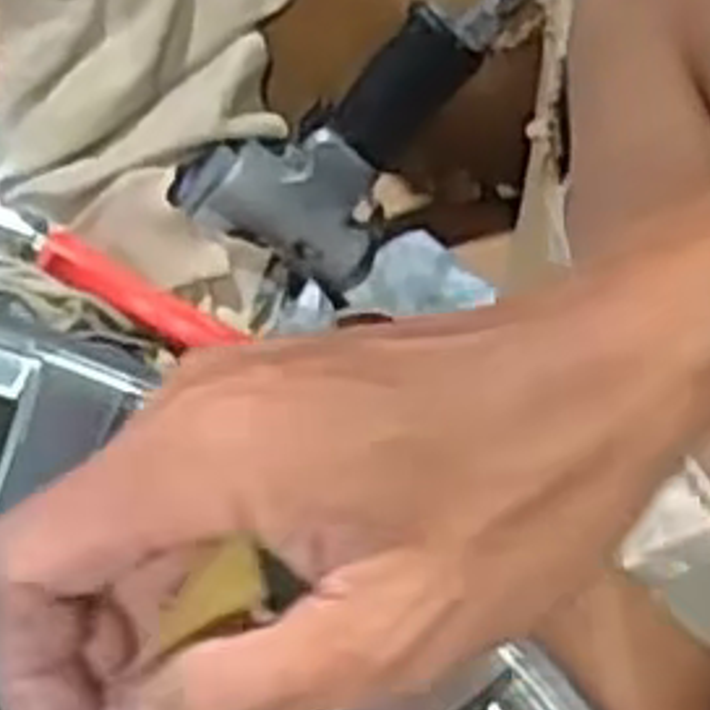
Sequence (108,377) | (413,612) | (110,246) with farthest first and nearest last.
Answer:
(110,246), (108,377), (413,612)

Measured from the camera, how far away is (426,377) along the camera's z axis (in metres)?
0.29

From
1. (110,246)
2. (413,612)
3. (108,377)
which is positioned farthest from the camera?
(110,246)

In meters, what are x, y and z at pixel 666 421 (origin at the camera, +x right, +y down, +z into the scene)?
(0.058, 0.012, 0.292)

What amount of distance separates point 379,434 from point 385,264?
0.54 metres

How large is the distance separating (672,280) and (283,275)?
1.727 feet

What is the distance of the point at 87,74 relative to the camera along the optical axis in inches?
31.77

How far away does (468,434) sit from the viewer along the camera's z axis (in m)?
0.28

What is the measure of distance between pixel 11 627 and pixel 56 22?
1.880 ft

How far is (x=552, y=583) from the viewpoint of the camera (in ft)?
0.95

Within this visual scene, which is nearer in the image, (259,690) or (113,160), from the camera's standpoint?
(259,690)

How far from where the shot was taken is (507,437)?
0.29 meters

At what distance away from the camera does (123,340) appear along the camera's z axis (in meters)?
0.79

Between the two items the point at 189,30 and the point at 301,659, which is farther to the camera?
the point at 189,30

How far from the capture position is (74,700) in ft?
1.00

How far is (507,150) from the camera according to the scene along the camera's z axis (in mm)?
846

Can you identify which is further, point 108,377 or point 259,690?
point 108,377

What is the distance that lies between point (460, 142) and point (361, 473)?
0.57 m

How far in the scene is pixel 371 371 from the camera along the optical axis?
29.4cm

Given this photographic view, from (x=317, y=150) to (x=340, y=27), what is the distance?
6.1 cm

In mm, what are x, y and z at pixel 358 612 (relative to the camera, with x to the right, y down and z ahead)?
(1, 48, 288)

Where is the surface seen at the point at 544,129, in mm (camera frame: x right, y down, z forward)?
(85, -101, 710)
